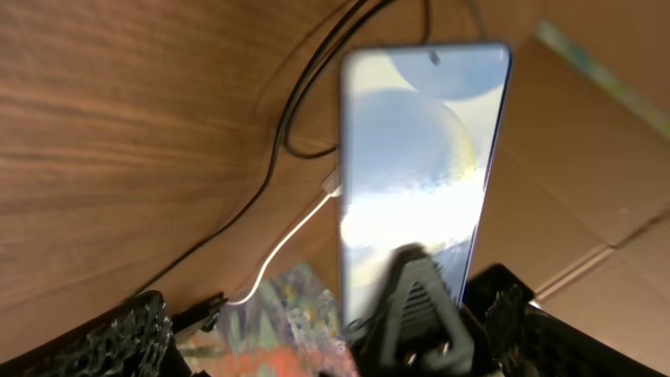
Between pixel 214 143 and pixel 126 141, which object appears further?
pixel 214 143

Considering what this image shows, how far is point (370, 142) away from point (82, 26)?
12.6cm

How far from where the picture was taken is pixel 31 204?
0.609ft

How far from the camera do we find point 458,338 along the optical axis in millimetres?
187

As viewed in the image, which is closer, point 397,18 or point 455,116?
point 455,116

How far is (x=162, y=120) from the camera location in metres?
0.204

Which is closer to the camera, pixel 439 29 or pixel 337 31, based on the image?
pixel 337 31

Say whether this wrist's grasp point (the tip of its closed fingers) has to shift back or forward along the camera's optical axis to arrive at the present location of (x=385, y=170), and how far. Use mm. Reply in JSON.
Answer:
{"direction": "forward", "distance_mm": 48}

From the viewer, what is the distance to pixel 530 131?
750mm

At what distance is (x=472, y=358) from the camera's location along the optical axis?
0.194 m

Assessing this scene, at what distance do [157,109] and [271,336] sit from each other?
40.54 inches

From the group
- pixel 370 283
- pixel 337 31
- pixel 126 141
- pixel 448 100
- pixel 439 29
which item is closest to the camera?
pixel 448 100

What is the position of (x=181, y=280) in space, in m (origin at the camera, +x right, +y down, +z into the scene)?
(-0.194, 0.114, 0.425)

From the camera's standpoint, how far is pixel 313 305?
101.7 centimetres

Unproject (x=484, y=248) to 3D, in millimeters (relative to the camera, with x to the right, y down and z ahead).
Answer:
(350, 141, 802)

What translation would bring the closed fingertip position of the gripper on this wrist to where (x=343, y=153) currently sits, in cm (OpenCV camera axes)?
(0.4, -4.8, 4.1)

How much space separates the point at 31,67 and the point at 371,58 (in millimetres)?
135

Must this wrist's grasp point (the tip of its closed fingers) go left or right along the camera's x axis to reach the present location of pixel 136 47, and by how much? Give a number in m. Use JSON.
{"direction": "left", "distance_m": 0.093}

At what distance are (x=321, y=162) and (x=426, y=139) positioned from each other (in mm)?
313

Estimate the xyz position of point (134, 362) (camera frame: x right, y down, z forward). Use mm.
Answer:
(-49, 43, 83)

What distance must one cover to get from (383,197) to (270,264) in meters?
0.590

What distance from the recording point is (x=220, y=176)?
299mm

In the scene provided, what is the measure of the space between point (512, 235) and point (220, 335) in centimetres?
97.0

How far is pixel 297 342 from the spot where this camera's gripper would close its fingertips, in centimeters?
105.2

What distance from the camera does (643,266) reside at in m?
0.680

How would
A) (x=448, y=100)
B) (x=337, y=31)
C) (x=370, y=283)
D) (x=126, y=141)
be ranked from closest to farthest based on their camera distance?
(x=448, y=100)
(x=370, y=283)
(x=126, y=141)
(x=337, y=31)

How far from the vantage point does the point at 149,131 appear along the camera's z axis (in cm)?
20.3
